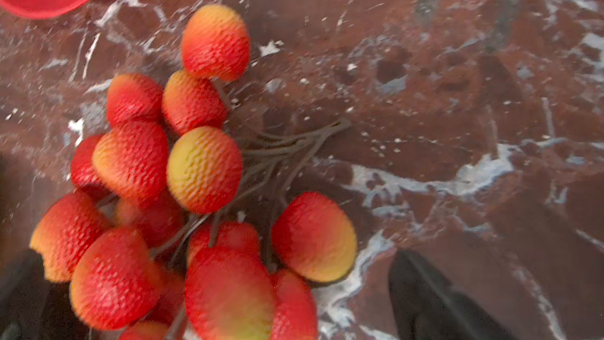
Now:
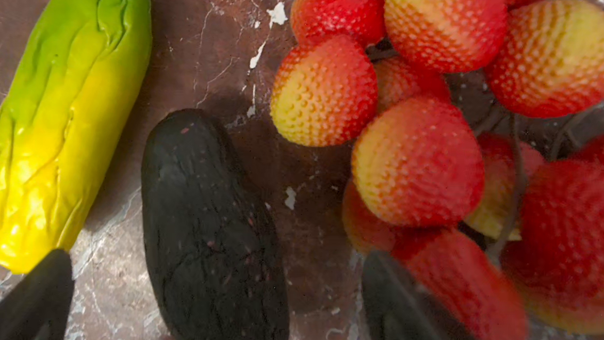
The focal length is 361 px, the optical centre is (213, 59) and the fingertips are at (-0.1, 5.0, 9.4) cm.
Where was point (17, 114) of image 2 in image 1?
out of view
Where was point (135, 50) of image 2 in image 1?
out of view
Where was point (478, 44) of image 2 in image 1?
[136, 182]
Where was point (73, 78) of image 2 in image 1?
out of view
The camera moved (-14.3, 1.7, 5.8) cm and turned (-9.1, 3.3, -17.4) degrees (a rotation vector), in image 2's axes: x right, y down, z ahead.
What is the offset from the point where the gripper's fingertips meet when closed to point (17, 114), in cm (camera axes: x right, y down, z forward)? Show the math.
Same point in image 1: out of view, so can't triangulate
Depth ≈ 13.3 cm
Right of the camera = (x - centre x) · depth / focal length = (17 - 213) · 13.3 / 361 = -7.2 cm
Down from the camera = (y - centre y) · depth / focal length = (114 - 59) · 13.3 / 361 = 2.0 cm
From the fingertips = (right, down, depth) - fingertips = (-7.2, 2.0, 13.3) - (-0.1, 5.0, 9.4) = (-7.1, -3.0, 3.9) cm
Between the fingers? no
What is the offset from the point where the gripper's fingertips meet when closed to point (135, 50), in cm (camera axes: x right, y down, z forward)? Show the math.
Same point in image 1: out of view, so can't triangulate
Depth ≈ 14.6 cm
Right of the camera = (x - centre x) · depth / focal length = (135 - 213) · 14.6 / 361 = -3.2 cm
Down from the camera = (y - centre y) · depth / focal length = (50 - 59) · 14.6 / 361 = -0.4 cm
From the fingertips = (right, down, depth) - fingertips = (-3.2, -0.4, 14.6) - (-0.1, 5.0, 9.4) = (-3.1, -5.4, 5.2) cm
Between the fingers? no
